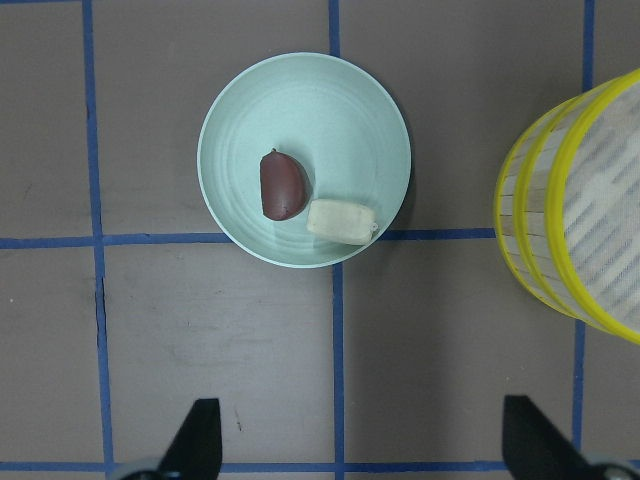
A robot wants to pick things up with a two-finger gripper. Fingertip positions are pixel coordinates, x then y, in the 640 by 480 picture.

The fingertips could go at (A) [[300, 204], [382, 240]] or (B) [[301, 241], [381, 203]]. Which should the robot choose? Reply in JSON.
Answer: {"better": "B", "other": "blocked"}

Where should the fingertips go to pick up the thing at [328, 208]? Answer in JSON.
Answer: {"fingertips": [[338, 251], [344, 190]]}

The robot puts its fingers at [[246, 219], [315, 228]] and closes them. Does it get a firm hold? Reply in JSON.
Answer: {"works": false, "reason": "slips"}

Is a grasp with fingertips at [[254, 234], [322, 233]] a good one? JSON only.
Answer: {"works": false, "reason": "misses"}

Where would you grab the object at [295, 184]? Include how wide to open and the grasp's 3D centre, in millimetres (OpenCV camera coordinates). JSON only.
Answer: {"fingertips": [[270, 229], [298, 147]], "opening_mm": 83, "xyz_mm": [-38, -48, 444]}

